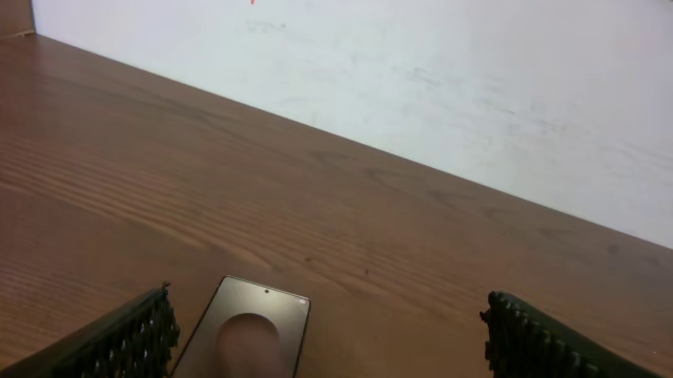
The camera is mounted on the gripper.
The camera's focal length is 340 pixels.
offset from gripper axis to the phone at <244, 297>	7.5 centimeters to the left; 12.4 centimeters down.
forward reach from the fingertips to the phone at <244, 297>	13.4 centimeters.
